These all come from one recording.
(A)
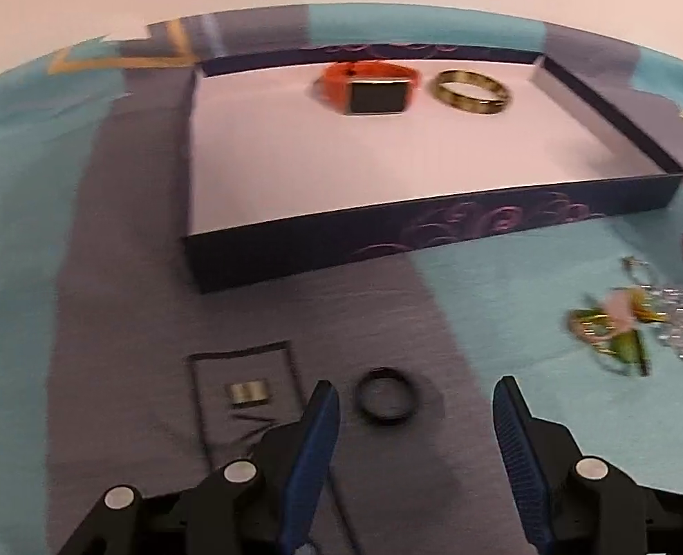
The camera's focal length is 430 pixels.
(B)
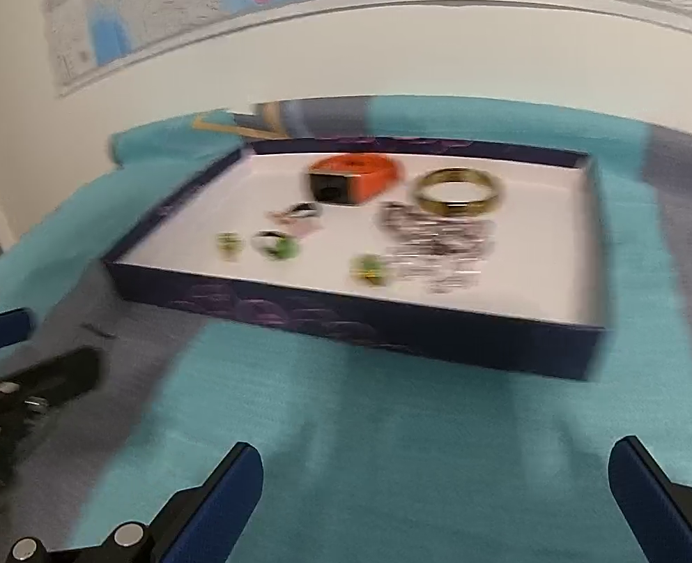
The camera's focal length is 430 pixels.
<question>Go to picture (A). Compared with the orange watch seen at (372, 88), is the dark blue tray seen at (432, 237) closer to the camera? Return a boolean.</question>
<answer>true</answer>
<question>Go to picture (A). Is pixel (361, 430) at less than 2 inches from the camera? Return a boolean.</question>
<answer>false</answer>
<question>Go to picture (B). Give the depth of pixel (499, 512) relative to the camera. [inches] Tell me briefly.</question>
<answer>It's 4.8 inches away.</answer>
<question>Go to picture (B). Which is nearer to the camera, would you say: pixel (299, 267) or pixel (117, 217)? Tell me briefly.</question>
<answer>Pixel (299, 267), by the look of it.</answer>
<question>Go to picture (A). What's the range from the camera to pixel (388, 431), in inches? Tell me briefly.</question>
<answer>Roughly 5.4 inches from the viewpoint.</answer>
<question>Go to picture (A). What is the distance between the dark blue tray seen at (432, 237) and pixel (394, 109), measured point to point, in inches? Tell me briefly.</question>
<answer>Straight line: 4.9 inches.</answer>
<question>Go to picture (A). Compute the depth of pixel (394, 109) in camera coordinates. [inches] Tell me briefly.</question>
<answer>Close to 10.5 inches.</answer>
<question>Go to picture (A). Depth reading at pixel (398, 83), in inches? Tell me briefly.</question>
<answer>Maybe 9.9 inches.</answer>
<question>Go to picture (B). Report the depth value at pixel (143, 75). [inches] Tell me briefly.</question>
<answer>Pixel (143, 75) sits about 20.2 inches away.</answer>
